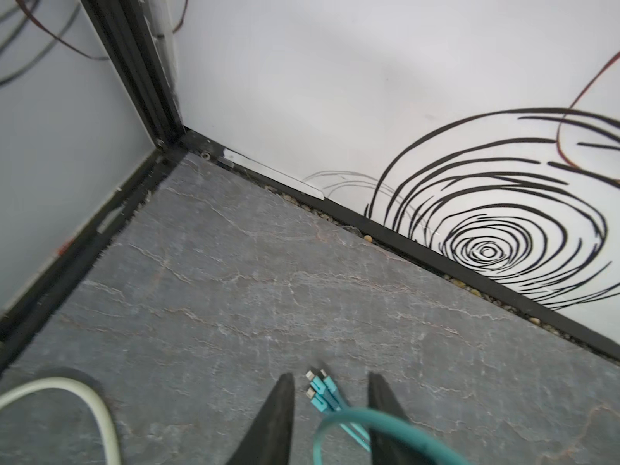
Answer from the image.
depth of the spot at pixel x=86, y=337

24 centimetres

How far from the camera would you say the spot at pixel x=436, y=131 is?

23 centimetres

What is the direct line distance between the spot at pixel x=138, y=69 and the spot at pixel x=91, y=102?

5 centimetres

Tell me the distance from the viewpoint to the spot at pixel x=91, y=102.

26 centimetres

